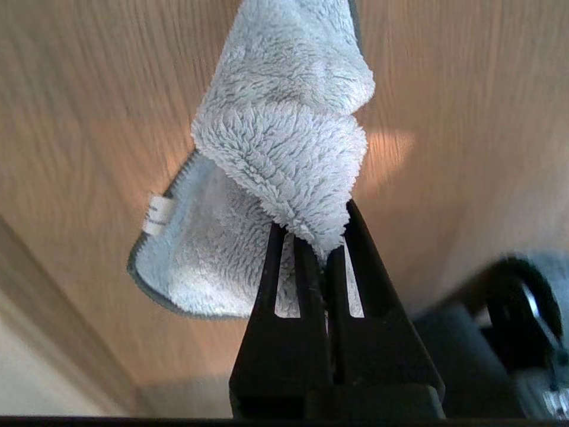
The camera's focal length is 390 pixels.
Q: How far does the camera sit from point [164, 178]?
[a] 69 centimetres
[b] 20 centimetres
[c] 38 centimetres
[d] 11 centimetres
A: [c]
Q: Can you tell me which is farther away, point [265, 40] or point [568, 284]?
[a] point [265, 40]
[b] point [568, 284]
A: [b]
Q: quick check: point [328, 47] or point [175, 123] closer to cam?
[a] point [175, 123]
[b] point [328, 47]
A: [b]
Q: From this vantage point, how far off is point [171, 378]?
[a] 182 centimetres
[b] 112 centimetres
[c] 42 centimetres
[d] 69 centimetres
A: [d]
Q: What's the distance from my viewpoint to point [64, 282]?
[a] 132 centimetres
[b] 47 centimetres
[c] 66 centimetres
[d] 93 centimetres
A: [b]
